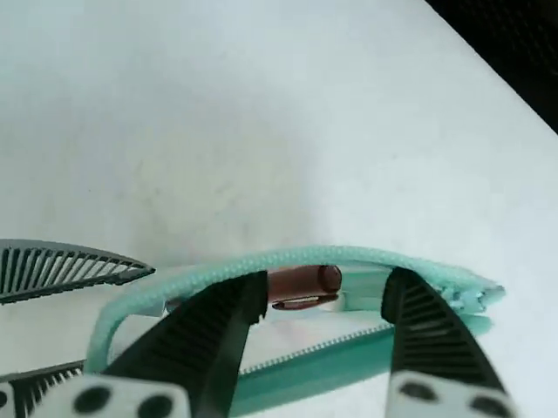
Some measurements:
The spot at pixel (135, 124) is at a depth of 0.28 m.
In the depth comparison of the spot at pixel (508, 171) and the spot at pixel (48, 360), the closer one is the spot at pixel (48, 360).
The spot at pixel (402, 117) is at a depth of 0.33 m.
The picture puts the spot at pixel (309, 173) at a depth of 0.30 m.
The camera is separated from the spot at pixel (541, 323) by 0.33 m.
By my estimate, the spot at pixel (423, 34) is 0.34 m from the camera.
